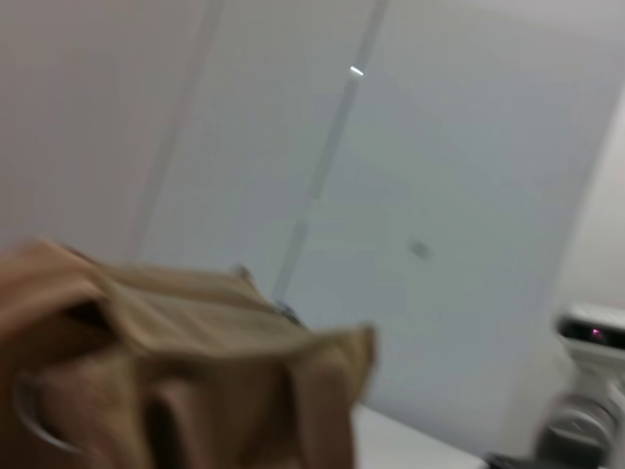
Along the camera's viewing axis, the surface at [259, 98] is 67.2 cm out.
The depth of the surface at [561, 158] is 80.5 cm.
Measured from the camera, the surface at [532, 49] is 80.0 cm away.
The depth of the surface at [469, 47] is 83.2 cm.
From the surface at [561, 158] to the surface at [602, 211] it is 11.8 cm.
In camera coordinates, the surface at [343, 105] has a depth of 80.1 cm.
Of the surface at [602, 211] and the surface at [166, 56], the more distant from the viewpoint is the surface at [602, 211].
